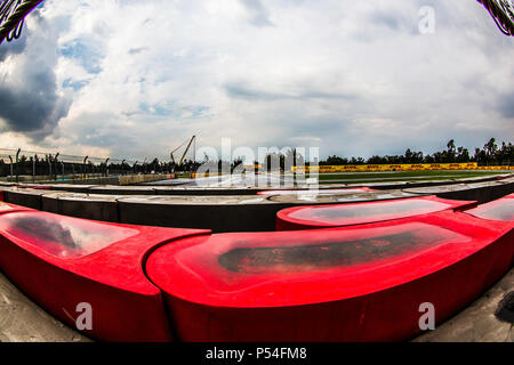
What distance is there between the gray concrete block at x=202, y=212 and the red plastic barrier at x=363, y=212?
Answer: around 4.7 feet
